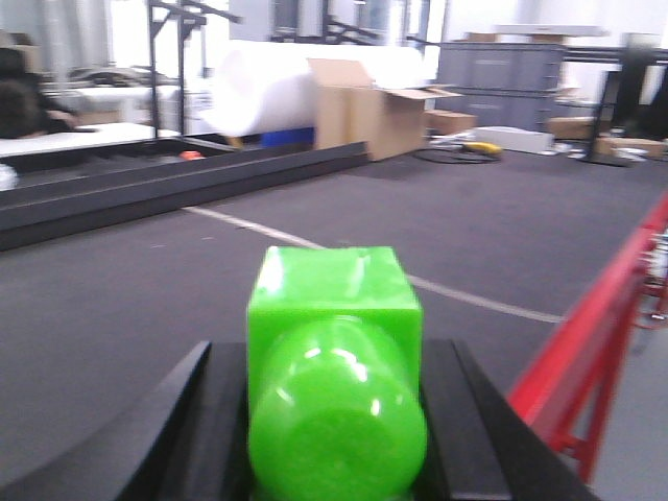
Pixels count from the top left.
closest to cam between the cardboard box @ (365, 104) and the low dark rail @ (179, 183)?
1. the cardboard box 2. the low dark rail
Answer: 2. the low dark rail
Where along the depth axis is the point at (47, 191), counting from the camera?
1. 224 cm 2. 119 cm 3. 423 cm
Answer: 2. 119 cm
What's the spatial distance between the glossy green block @ (334, 303) and the cardboard box @ (365, 104)?
1. 323 cm 2. 169 cm 3. 88 cm
Answer: 2. 169 cm
Tell me the distance between the camera and the big white roll @ (262, 88).
1. 393 cm 2. 124 cm 3. 267 cm 4. 182 cm
Answer: 4. 182 cm
Depth-wise, the belt @ (126, 271) or the glossy green block @ (334, 303): which comes first?
1. the belt 2. the glossy green block
Answer: 2. the glossy green block
camera to the point at (549, 246) longer than camera to the point at (248, 190)?
1. No 2. Yes
Answer: 1. No
